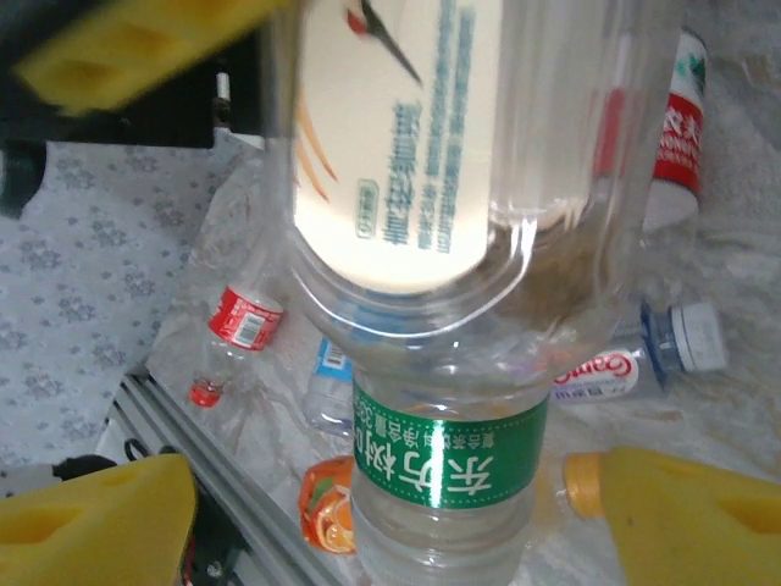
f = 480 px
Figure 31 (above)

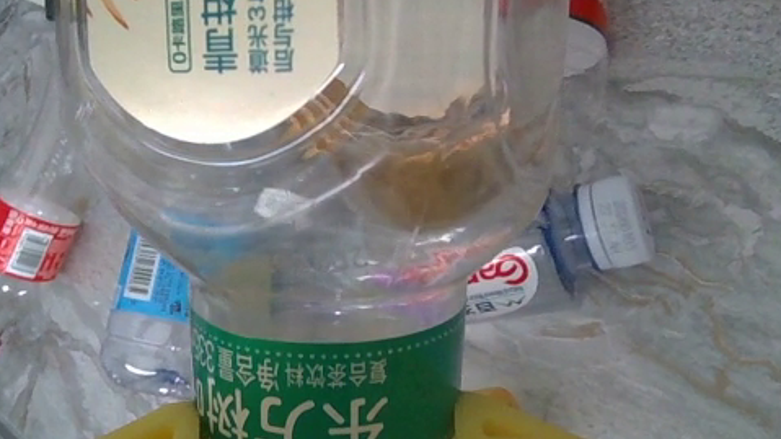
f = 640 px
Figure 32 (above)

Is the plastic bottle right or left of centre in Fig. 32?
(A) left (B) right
(A) left

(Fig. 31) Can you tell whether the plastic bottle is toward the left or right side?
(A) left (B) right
(B) right

